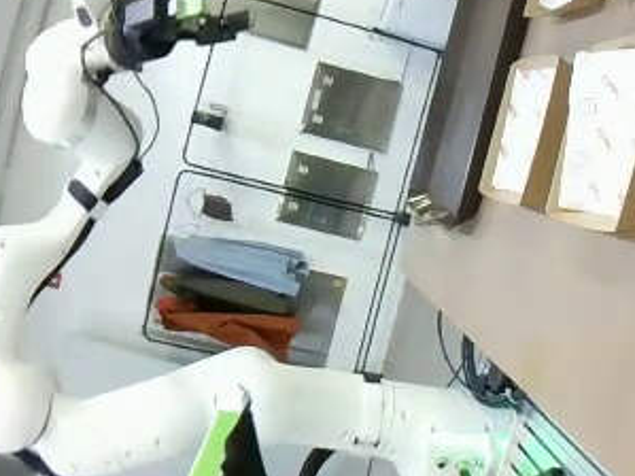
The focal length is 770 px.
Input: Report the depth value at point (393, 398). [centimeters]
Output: Close to 103.1 cm.
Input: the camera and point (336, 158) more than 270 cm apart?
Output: yes
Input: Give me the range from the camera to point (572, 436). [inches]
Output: Maybe 20.6 in.
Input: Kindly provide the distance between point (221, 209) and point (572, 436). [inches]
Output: It's about 146.7 in.
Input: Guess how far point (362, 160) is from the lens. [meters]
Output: About 4.240 m.
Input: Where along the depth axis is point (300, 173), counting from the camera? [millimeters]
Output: Somewhere near 4231 mm.
